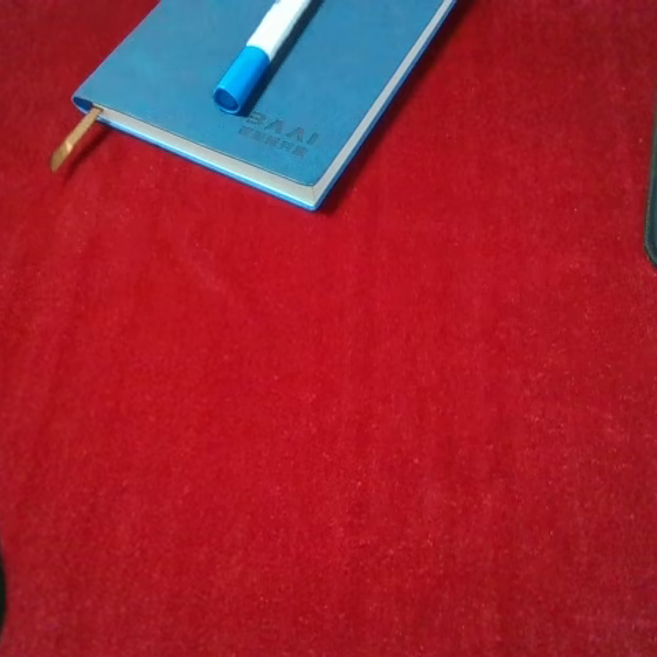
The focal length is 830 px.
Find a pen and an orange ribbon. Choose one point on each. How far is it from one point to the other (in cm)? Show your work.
Pen: at (258, 63), depth ≈ 46.4 cm
Orange ribbon: at (74, 138), depth ≈ 47.2 cm
Gap across the image ≈ 11.1 cm
Depth gap = 47.2 − 46.4 = 0.8 cm
Straight-line distance = √(gap across the image² + depth gap²) = √(11.1² + 0.8²) = 11.1 cm
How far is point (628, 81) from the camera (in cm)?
49.3
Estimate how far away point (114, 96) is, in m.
0.48
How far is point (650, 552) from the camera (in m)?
0.34
